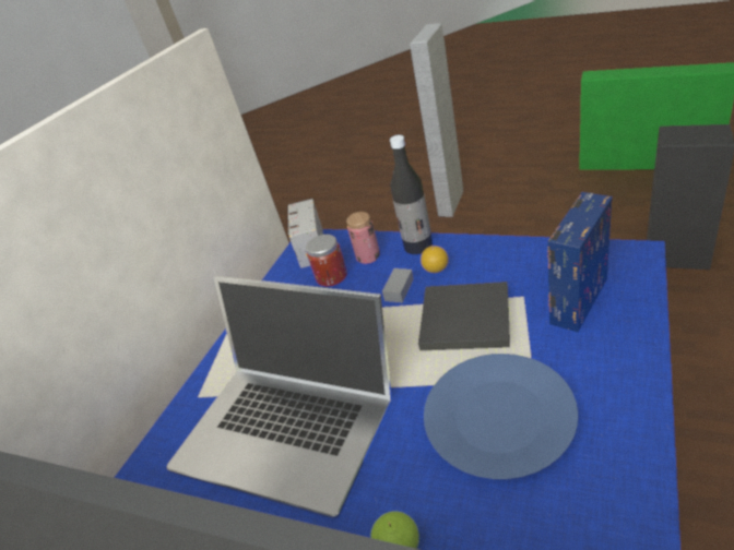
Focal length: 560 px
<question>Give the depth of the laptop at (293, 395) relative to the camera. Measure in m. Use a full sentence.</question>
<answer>The laptop at (293, 395) appears at a camera distance of 1.118 meters.</answer>
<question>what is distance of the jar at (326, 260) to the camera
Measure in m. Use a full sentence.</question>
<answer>The z-distance from the camera to the jar at (326, 260) is 1.333 meters.</answer>
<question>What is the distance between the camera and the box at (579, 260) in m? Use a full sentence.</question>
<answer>The photo places the box at (579, 260) at a depth of 0.981 meters.</answer>
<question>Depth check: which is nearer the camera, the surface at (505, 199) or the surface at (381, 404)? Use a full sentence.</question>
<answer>In the comparison between the surface at (505, 199) and the surface at (381, 404), the closer to the camera is the surface at (381, 404).</answer>
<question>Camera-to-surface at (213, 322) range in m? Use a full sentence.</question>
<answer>Seen from the camera, the surface at (213, 322) lies at a depth of 1.416 meters.</answer>
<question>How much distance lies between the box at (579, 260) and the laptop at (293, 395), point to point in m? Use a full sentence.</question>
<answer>The box at (579, 260) and the laptop at (293, 395) are 0.603 meters apart.</answer>
